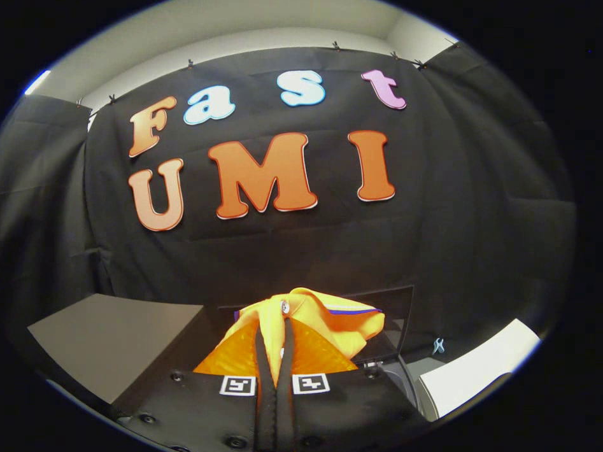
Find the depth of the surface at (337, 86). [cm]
73.6 cm.

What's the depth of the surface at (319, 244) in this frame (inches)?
It's about 30.2 in away.

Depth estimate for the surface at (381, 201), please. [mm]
The depth is 772 mm.

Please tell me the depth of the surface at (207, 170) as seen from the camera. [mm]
Estimated at 723 mm.

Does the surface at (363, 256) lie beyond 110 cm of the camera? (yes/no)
No.

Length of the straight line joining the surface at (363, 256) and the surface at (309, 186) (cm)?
Around 37.2 cm.

